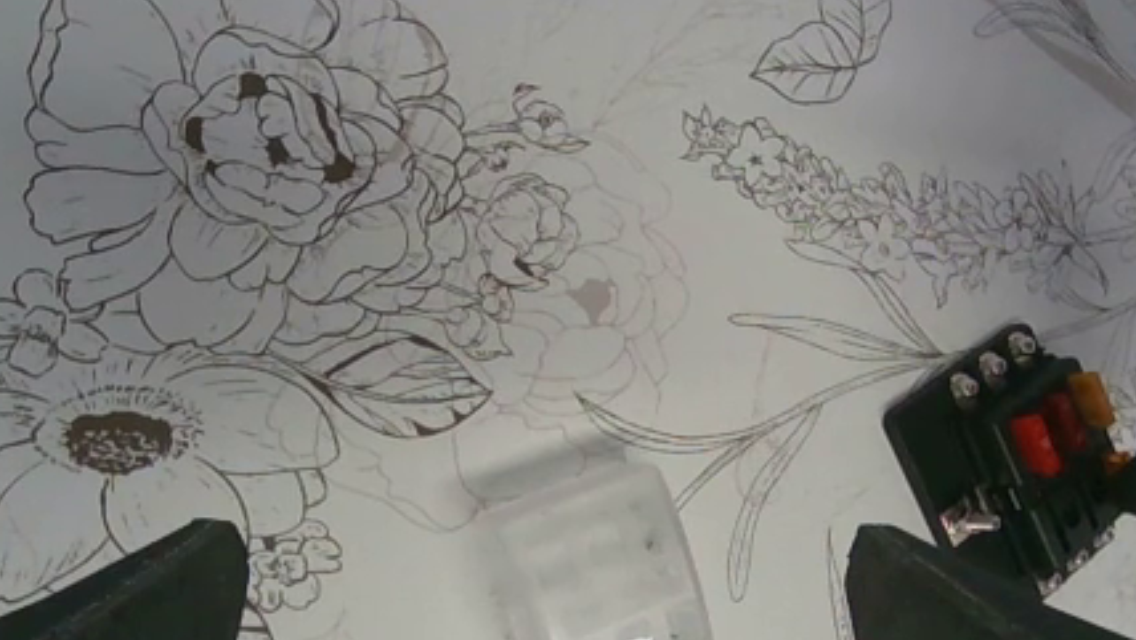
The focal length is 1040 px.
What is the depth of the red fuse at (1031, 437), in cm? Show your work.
Real size ~ 2.0 cm
Edge pixels: (1022, 414), (1047, 475)
Size in pixels = sqrt((1047 - 1022)**2 + (475 - 414)**2) = 66 px
Depth = focal length * real size / size in pixels = 1040 * 2.0 / 66 = 31.5 cm
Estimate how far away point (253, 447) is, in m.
0.252
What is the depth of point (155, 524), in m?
0.242
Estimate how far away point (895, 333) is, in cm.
33.3
